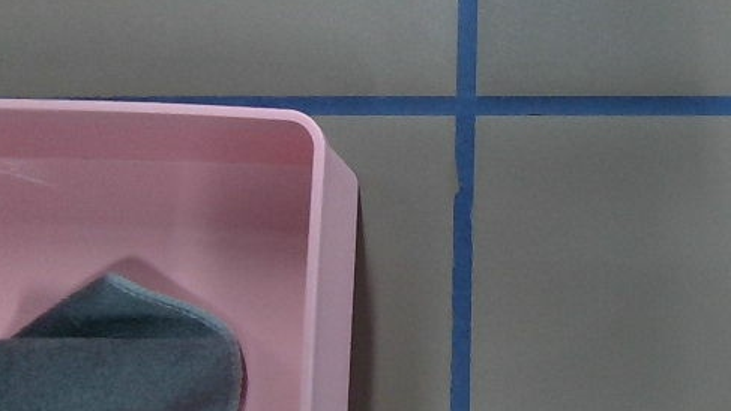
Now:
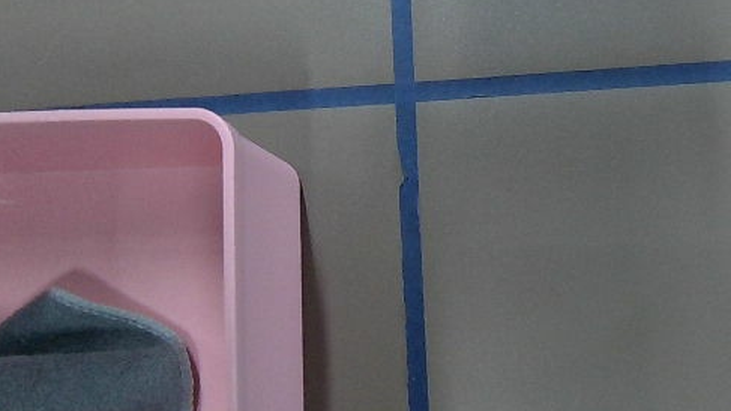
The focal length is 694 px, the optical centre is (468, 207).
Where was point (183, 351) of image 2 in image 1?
[234, 343]
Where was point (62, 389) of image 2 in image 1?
[119, 373]
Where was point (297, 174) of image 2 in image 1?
[357, 178]
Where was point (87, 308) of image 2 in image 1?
[143, 295]
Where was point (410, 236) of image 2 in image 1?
[462, 244]
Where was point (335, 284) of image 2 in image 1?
[386, 286]
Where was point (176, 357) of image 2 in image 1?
[227, 349]
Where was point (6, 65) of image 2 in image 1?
[74, 52]
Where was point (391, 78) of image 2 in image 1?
[453, 91]
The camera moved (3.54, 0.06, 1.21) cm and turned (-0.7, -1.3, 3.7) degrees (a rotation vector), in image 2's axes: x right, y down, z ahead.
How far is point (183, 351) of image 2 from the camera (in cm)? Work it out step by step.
Match in image 1: (234, 343)
Lens distortion: small
Without the rotation = (234, 343) rotated by (0.7, 1.3, -3.7) degrees = (261, 347)
Shift in x = 261 - 183 = 78 px
Pixels from centre = 261 - 468 = -207 px
Depth = (focal length * move right - pixels from centre * move ahead) / shift = (694 * 3.54 - (-207) * 1.21) / 78 = (2456.76 - (-250.47)) / 78 = 2707.23 / 78 = 34.7 cm
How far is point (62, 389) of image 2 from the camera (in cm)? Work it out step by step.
Match in image 1: (119, 373)
Lens distortion: small
Without the rotation = (119, 373) rotated by (0.7, 1.3, -3.7) degrees = (150, 384)
Shift in x = 150 - 62 = 88 px
Pixels from centre = 150 - 468 = -318 px
Depth = (focal length * move right - pixels from centre * move ahead) / shift = (694 * 3.54 - (-318) * 1.21) / 88 = (2456.76 - (-384.78)) / 88 = 2841.54 / 88 = 32.3 cm
